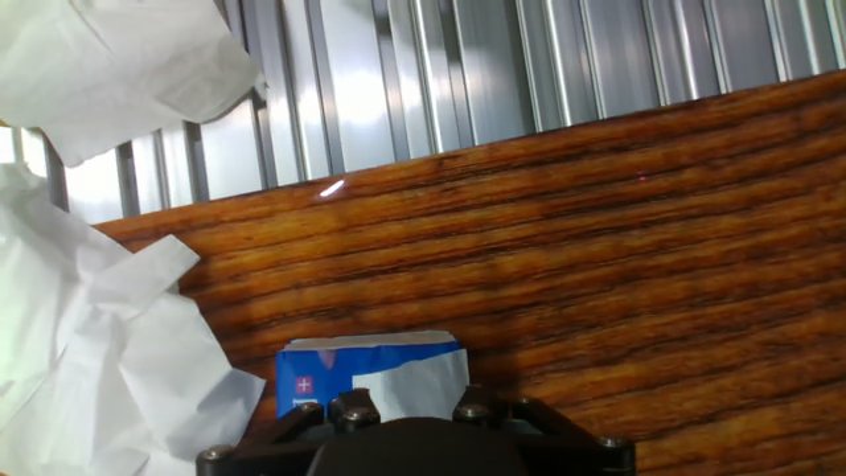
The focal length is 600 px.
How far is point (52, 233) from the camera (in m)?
0.331
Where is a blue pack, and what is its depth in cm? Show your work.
Position in the image: (319, 362)
Edges: (277, 380), (451, 336)
Size in the image = √((451 − 277)² + (380 − 336)²) = 179 px
Real size ≈ 9.1 cm
Distance from the camera = focal length × real size ÷ size in the image = 600 × 9.1 ÷ 179 = 30.5 cm
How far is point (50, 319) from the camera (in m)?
0.324
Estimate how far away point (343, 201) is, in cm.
35.0
